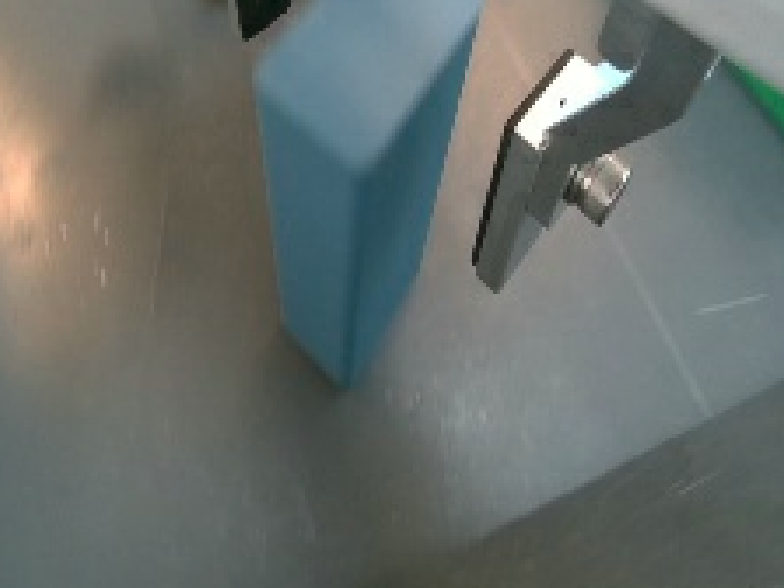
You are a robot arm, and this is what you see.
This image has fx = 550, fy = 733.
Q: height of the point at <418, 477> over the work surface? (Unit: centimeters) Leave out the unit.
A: 0.0
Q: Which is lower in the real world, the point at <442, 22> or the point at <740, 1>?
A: point at <442, 22>
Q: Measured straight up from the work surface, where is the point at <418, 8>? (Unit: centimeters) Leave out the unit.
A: 10.0
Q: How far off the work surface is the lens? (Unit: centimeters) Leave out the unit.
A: 18.9
